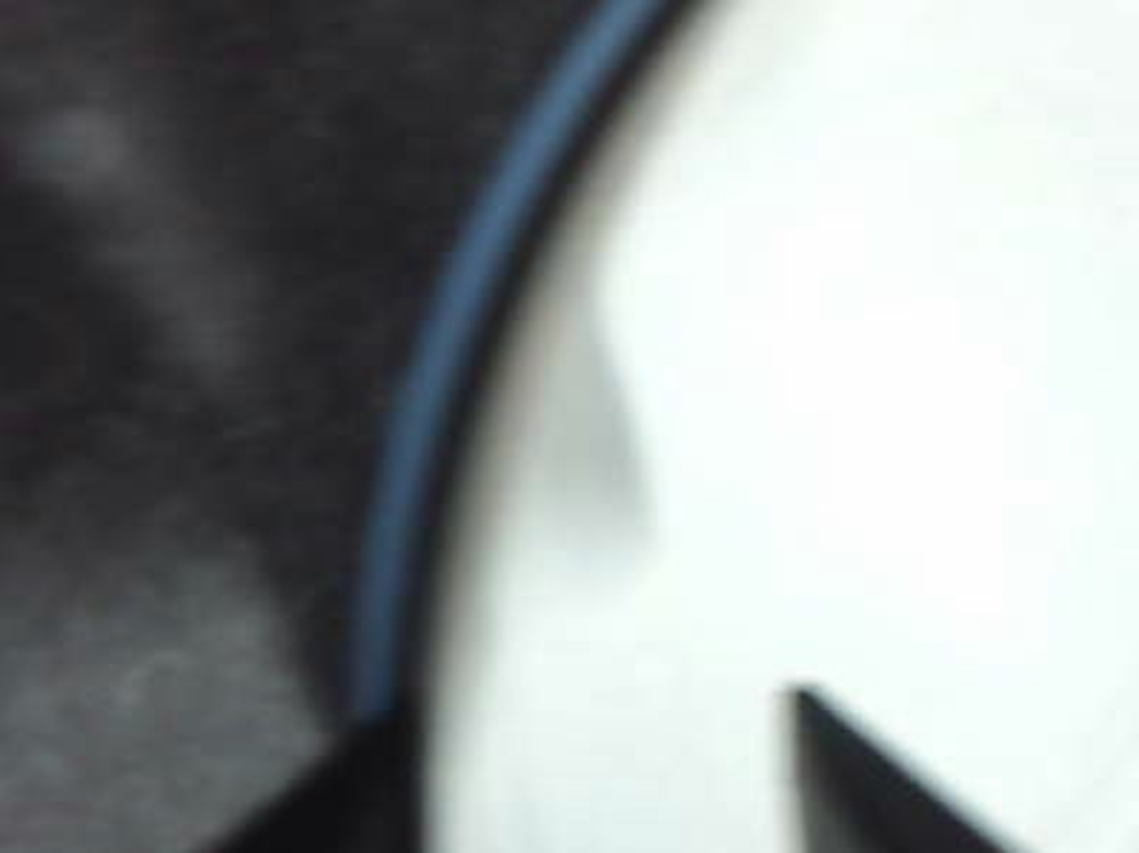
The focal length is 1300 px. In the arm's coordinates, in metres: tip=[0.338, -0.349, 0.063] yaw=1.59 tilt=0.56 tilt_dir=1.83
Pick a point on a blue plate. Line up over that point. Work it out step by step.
Blue plate: pixel (505, 273)
Spot straight below the gripper: (523, 653)
Gap right in the image ≈ 0.003 m
Gap up in the image ≈ 0.041 m
Image right, in the arm's axes = (cos(yaw), sin(yaw)) = (cos(1.59), sin(1.59)) = (-0.019, 1.000)
Image up, in the arm's axes = (-sin(yaw), cos(yaw)) = (-1.000, -0.019)
Move = gap right × image right + gap up × image up = 0.003 × (-0.019, 1.000) + 0.041 × (-1.000, -0.019) = (-0.041, 0.002) m
New position = tip + move = (0.338, -0.349) + (-0.041, 0.002) = (0.297, -0.347) m
Length of the move = √((-0.041)² + 0.002²) = 0.041 m
Lined up before moving (within 0.02 m)? 0.041 ≥ 0.02, so no
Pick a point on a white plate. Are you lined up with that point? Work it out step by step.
White plate: pixel (1023, 387)
Spot straight below the gripper: (523, 653)
Gap right in the image ≈ 0.074 m
Gap up in the image ≈ 0.021 m
Image right, in the arm's axes = (cos(yaw), sin(yaw)) = (cos(1.59), sin(1.59)) = (-0.019, 1.000)
Image up, in the arm's axes = (-sin(yaw), cos(yaw)) = (-1.000, -0.019)
Move = gap right × image right + gap up × image up = 0.074 × (-0.019, 1.000) + 0.021 × (-1.000, -0.019) = (-0.022, 0.074) m
New position = tip + move = (0.338, -0.349) + (-0.022, 0.074) = (0.316, -0.275) m
Length of the move = √((-0.022)² + 0.074²) = 0.077 m
Lined up (within 0.02 m)? 0.077 ≥ 0.02, so no
